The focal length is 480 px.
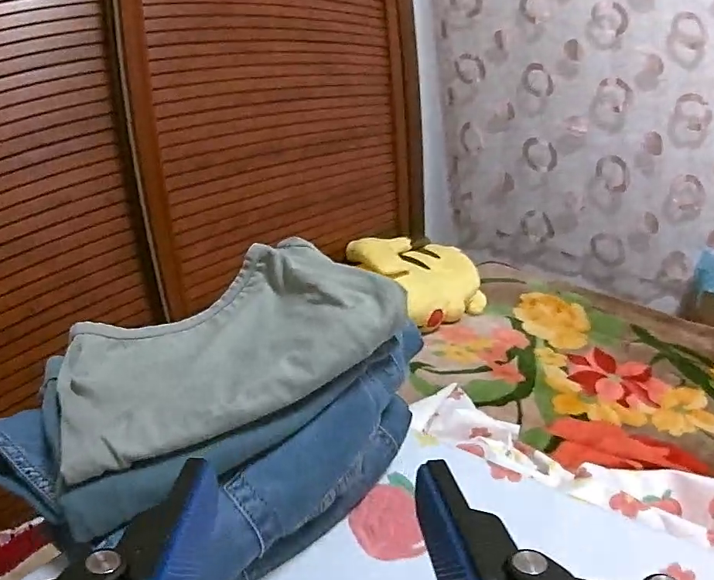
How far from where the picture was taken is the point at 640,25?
4.503ft

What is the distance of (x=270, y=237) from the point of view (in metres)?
0.930

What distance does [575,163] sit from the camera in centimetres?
176.3

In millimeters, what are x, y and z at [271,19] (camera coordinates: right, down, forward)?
(-148, -523, 810)

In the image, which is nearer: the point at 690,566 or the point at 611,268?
the point at 690,566

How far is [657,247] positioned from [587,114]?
57.8cm

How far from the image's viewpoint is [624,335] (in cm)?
105.5

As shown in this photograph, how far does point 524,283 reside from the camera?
129.0 centimetres

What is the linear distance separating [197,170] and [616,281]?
1697mm

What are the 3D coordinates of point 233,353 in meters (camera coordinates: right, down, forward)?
(-0.075, 0.038, 0.285)

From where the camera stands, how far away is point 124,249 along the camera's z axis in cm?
73.2

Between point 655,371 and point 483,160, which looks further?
point 483,160

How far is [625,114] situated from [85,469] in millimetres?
1951

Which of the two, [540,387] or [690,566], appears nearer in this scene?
[690,566]

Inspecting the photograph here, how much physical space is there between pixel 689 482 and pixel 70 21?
113.5cm

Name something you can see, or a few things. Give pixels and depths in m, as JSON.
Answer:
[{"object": "floral blanket", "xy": [667, 380], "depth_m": 0.893}, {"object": "jeans", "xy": [288, 480], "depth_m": 0.247}, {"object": "brown slatted wardrobe", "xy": [9, 93], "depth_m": 0.523}]

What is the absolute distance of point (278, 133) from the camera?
0.890 m

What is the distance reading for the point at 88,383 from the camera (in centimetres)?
25.0
